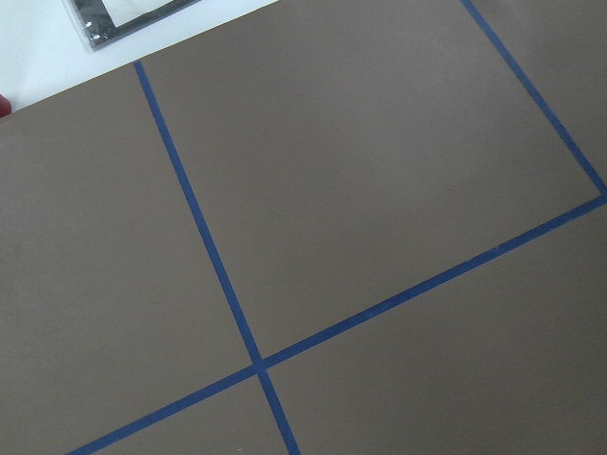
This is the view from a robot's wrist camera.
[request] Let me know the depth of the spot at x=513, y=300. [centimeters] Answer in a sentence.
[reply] Along the camera's viewing axis, the spot at x=513, y=300 is 44.2 cm out.
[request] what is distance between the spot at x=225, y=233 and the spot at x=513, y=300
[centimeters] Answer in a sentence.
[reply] The segment joining the spot at x=225, y=233 and the spot at x=513, y=300 has a length of 30.1 cm.
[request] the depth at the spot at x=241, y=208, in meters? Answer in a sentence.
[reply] Seen from the camera, the spot at x=241, y=208 lies at a depth of 0.490 m.
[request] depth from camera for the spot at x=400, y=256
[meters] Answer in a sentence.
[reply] The camera is separated from the spot at x=400, y=256 by 0.462 m.
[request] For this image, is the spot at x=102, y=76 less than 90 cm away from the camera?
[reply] yep
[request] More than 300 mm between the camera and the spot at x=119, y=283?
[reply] yep
